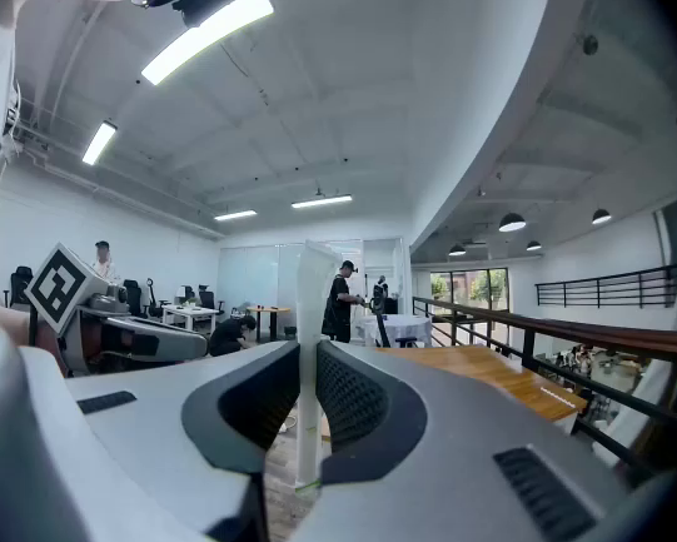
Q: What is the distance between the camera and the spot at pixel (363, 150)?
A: 3167 mm.
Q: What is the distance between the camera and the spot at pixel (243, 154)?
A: 3043 mm.
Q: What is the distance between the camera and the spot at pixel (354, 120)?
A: 2478 mm.
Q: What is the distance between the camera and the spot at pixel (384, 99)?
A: 2069 mm.
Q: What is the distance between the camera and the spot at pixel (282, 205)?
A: 5028 mm.
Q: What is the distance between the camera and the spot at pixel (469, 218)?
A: 5565 mm.
